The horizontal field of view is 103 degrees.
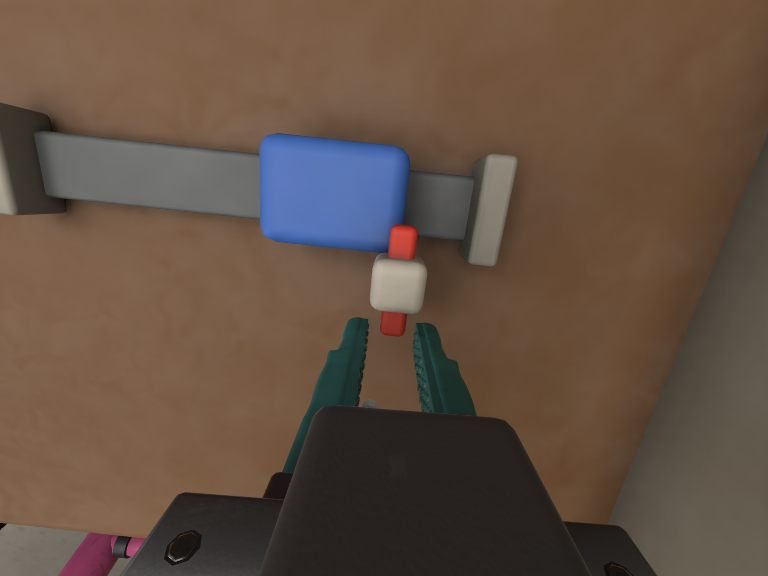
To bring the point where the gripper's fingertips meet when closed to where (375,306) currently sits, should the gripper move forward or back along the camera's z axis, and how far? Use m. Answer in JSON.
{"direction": "back", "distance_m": 0.033}

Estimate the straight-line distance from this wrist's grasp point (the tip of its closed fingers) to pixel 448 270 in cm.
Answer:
6.0

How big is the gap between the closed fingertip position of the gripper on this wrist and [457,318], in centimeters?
5.9

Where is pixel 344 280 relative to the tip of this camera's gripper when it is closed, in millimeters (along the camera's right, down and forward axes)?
(-29, -30, 33)

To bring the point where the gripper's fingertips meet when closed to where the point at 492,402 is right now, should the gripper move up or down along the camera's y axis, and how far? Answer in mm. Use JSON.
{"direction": "down", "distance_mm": 57}

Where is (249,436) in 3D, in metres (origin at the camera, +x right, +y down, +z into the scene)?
(-0.104, 0.114, 0.236)

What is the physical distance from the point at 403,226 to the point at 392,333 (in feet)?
0.162

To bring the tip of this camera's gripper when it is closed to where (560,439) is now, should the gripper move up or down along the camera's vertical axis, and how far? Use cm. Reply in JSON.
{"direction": "down", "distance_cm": 8.8}

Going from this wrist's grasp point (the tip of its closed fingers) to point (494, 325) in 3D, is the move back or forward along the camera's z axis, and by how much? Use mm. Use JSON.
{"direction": "forward", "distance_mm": 38}

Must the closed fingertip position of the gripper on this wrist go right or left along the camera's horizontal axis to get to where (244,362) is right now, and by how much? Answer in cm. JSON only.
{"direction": "left", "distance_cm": 10.3}

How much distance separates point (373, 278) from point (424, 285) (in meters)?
0.022

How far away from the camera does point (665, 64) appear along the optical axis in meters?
0.162

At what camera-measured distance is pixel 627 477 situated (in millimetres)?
235

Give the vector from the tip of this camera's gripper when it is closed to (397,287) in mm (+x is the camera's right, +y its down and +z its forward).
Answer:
(2, -25, -37)

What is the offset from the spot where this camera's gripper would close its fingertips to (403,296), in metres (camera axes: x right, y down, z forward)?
(0.005, -0.022, -0.036)

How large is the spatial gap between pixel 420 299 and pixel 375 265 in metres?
0.024

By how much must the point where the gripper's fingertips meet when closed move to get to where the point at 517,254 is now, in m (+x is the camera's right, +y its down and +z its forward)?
(0.080, -0.046, 0.025)

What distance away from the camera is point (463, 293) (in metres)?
0.200

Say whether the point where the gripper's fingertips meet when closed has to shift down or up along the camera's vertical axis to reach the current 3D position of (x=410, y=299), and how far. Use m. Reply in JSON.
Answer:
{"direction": "up", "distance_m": 0.020}

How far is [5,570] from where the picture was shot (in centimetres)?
148.2
